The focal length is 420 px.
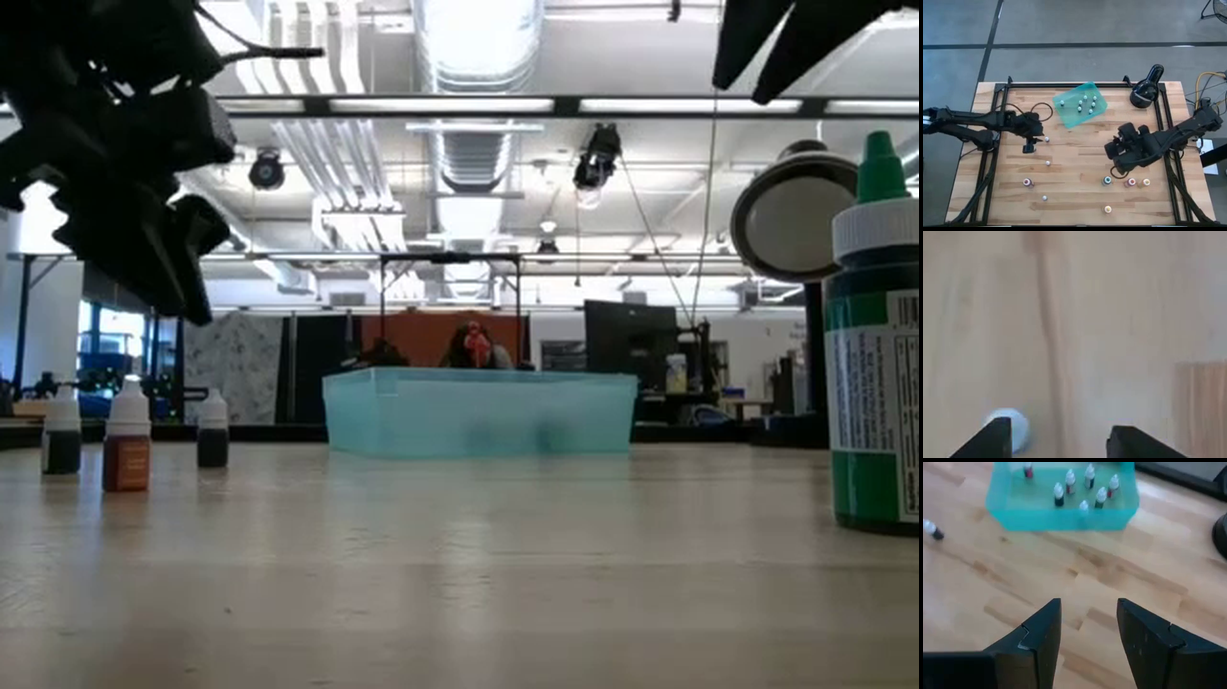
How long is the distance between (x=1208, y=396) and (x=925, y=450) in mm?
138

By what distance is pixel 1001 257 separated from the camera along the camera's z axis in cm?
22.2

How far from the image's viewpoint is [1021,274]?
0.220 meters

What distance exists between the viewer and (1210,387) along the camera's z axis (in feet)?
0.690

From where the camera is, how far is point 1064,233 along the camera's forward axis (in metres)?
0.229

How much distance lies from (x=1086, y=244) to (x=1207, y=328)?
0.248 ft

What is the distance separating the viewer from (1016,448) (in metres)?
0.190

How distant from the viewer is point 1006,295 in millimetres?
216

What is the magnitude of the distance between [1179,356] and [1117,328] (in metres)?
0.033

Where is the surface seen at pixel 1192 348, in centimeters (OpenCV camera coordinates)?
(5.7, 0.2, 21.5)

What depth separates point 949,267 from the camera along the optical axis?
0.218 metres

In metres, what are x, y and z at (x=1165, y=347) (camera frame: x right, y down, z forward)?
(0.044, 0.002, 0.214)

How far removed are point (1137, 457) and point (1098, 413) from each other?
4.64 inches

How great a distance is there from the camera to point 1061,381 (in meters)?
0.205

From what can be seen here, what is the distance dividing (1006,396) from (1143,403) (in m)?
0.066

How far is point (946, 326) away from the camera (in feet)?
0.684

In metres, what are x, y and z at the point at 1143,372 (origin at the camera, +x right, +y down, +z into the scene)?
(0.033, 0.014, 0.210)

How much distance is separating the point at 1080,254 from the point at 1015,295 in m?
0.041
